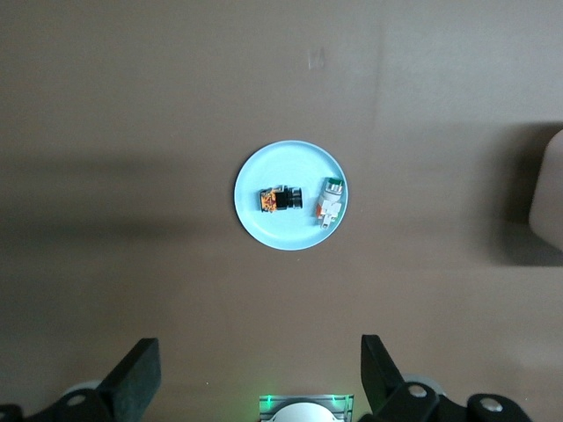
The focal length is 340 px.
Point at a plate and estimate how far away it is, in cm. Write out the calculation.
Pixel: (283, 235)
Edge pixels: (233, 195), (347, 195)
Size in pixels = 347 − 233 = 114 px
Physical size ≈ 18.7 cm
Depth = focal length × physical size ÷ size in pixels = 340 × 18.7 ÷ 114 = 55.8 cm
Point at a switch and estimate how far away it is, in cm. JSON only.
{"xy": [281, 200], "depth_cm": 54.6}
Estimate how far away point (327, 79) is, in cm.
51.9
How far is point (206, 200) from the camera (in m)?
0.57
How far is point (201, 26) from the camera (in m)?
0.49
